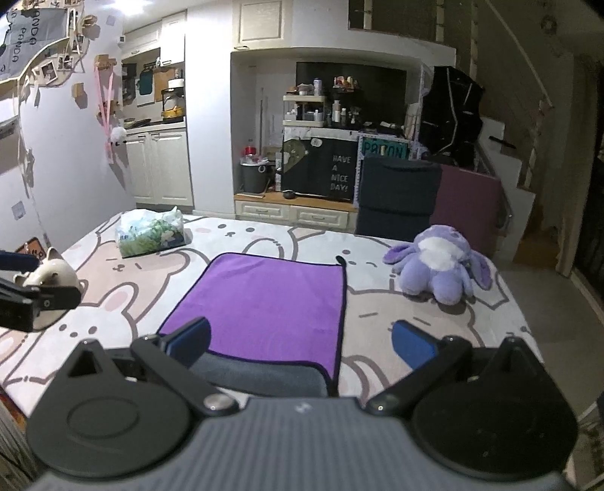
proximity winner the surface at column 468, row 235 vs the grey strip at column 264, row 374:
The grey strip at column 264, row 374
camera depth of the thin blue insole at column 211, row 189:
Not visible
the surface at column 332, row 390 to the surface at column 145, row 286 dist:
0.43 m
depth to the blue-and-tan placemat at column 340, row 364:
No blue-and-tan placemat visible
